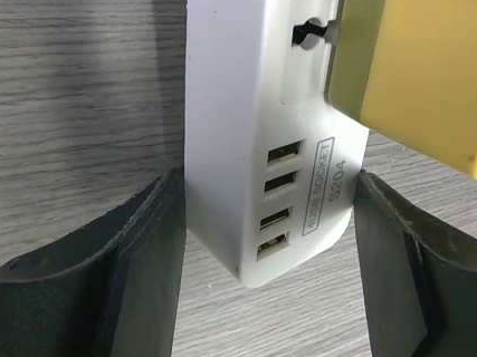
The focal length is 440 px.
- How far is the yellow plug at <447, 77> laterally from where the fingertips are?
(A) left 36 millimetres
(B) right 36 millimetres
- B
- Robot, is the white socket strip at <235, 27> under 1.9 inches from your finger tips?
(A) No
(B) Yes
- A
